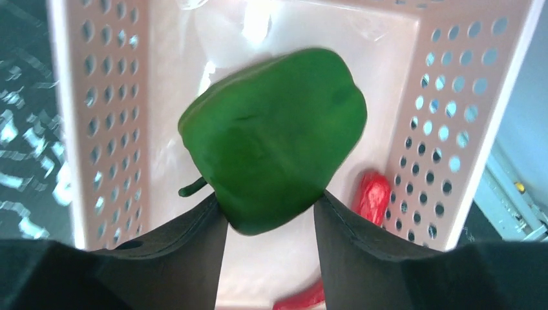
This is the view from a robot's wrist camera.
(1) How distant is the green pepper from the gripper fingertips? Use inches. Number only.
Solution: 1.7
